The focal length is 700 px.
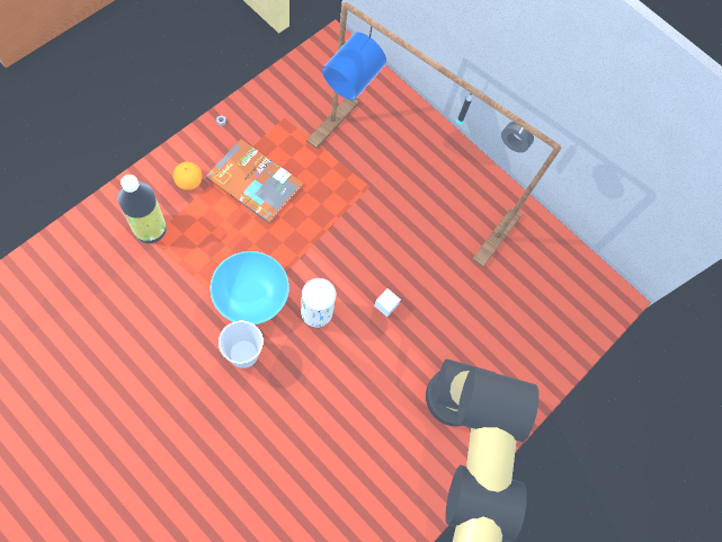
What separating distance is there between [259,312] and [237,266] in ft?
0.35

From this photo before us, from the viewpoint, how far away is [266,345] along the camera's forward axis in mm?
1427

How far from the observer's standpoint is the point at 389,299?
1.45m

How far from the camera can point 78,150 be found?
100.50 inches

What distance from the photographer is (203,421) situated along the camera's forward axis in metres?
1.36

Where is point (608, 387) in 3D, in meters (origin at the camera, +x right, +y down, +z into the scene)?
(0.855, 0.400, 2.421)

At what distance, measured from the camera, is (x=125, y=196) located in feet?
4.34

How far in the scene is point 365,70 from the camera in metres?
1.30

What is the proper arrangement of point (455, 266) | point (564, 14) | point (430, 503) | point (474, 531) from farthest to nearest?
point (455, 266) → point (430, 503) → point (564, 14) → point (474, 531)

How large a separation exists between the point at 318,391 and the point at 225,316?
23.8 centimetres

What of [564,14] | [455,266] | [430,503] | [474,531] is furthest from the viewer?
[455,266]

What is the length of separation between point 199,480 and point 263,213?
22.22 inches

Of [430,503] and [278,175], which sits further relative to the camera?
[278,175]

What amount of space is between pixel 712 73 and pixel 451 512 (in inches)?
30.80

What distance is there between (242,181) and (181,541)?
742mm

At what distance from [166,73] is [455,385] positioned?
1982 millimetres

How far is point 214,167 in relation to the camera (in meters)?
1.55

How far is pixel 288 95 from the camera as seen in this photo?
1648 millimetres

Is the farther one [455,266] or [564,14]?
[455,266]

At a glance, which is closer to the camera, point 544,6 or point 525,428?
point 525,428

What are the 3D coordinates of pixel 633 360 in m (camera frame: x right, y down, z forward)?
(0.957, 0.313, 2.465)

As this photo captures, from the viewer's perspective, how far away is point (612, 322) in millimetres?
1517

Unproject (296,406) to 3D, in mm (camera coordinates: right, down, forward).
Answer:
(-127, 268, 1388)
